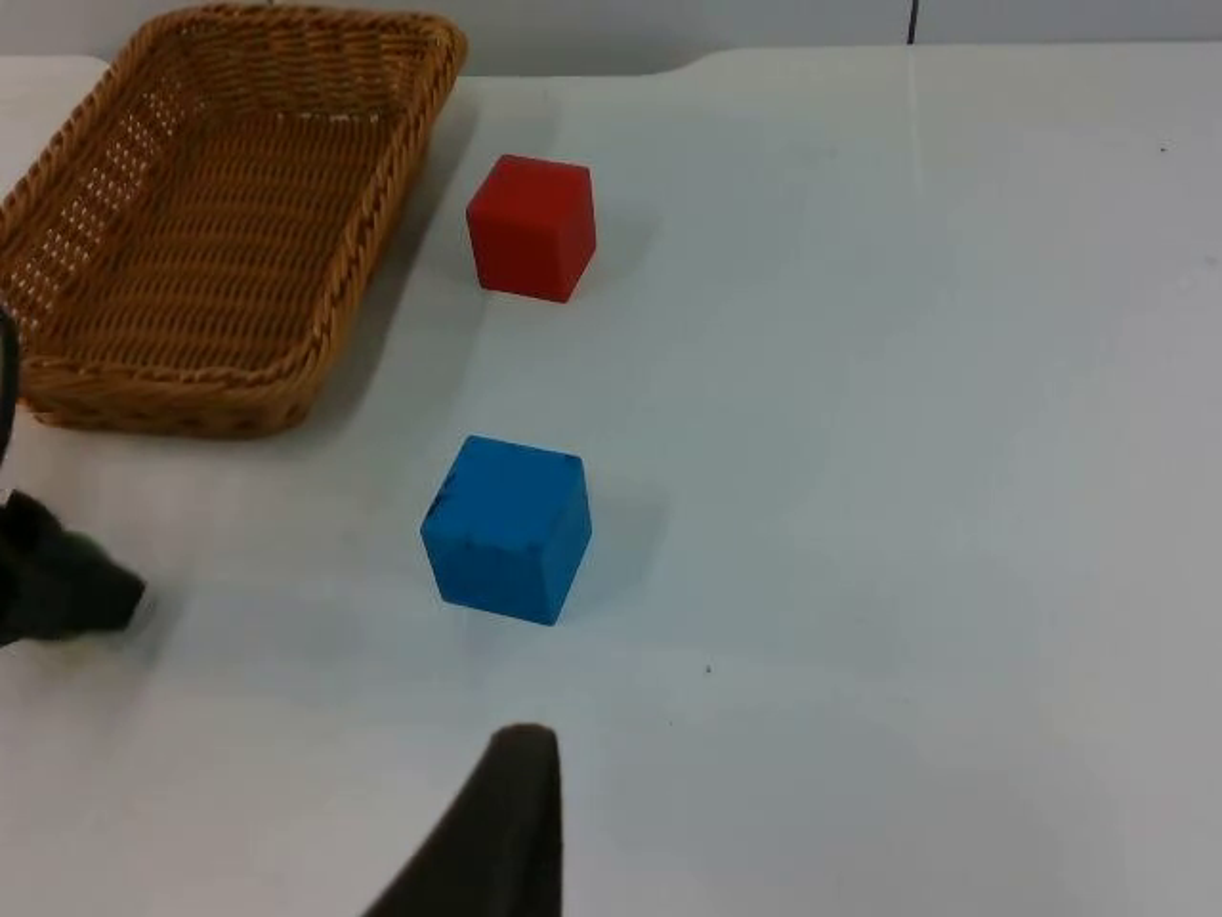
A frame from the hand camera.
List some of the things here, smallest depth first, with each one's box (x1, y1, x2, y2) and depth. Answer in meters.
1. blue cube: [420, 436, 592, 625]; 0.428 m
2. red cube: [466, 155, 596, 302]; 0.548 m
3. brown wicker basket: [0, 6, 466, 437]; 0.612 m

